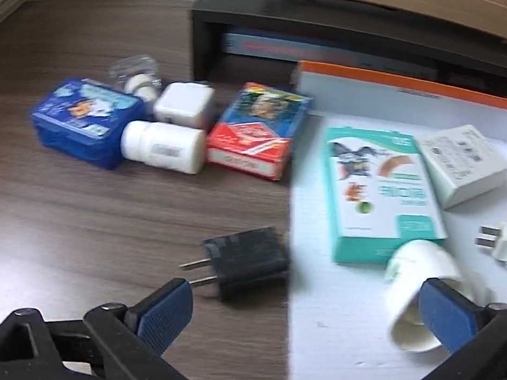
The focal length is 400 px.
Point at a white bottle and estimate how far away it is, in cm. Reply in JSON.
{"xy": [163, 146], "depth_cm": 26.5}
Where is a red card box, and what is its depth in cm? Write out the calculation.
Position in the image: (259, 130)
Edge pixels: (220, 119), (292, 139)
Apparent size = sqrt((292 - 220)^2 + (139 - 119)^2) = 75 px
Actual size: about 6.0 cm
Distance from the camera = focal length * actual size / apparent size = 400 * 6.0 / 75 = 32.0 cm
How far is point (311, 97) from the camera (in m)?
0.34
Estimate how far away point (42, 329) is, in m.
0.08
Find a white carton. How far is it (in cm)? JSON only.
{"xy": [461, 165], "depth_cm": 29.6}
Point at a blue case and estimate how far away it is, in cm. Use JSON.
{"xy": [80, 122], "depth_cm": 26.1}
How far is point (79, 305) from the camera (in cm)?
20.6
